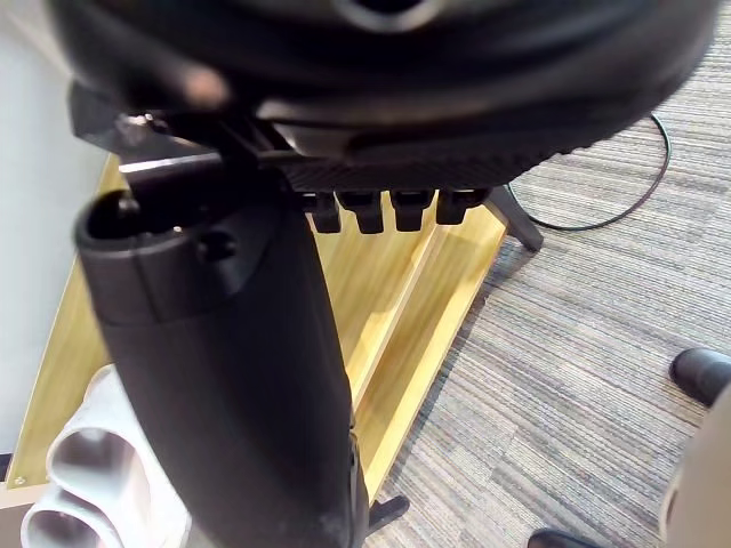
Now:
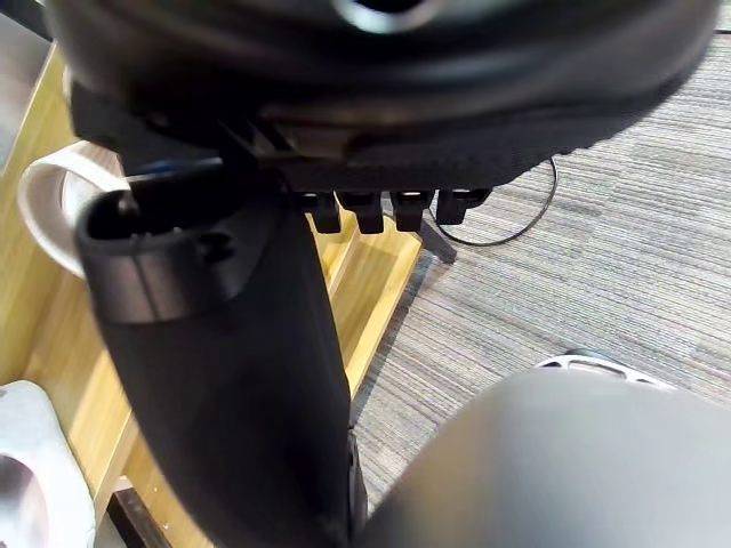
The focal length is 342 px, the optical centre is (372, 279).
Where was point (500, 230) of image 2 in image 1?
[598, 211]
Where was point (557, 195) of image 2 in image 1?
[671, 170]
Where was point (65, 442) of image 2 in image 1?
hidden
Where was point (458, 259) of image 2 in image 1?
[545, 246]
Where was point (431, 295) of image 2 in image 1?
[512, 285]
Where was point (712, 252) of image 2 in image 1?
out of view
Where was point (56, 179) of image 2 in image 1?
hidden
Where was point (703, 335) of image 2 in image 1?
out of view
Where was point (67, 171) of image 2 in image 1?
hidden
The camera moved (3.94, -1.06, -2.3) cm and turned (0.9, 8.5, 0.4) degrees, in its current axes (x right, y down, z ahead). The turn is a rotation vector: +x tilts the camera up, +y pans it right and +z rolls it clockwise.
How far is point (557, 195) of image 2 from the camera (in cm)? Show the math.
Same point in image 1: (671, 170)
Lens distortion: small
Corrected for the turn = (671, 170) rotated by (-0.9, -8.5, -0.4) degrees = (590, 185)
Disparity in x = 590 - 557 = 33 px
Pixels from centre = 590 - 372 = 218 px
Depth = (focal length * move right - pixels from centre * move ahead) / disparity = (342 * 3.94 - 218 * (-2.3)) / 33 = (1347.48 - (-501.4)) / 33 = 1848.88 / 33 = 56.0 cm
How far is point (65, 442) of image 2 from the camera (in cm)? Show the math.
Same point in image 1: hidden, so can't triangulate
Depth by eye ~ 30.4 cm
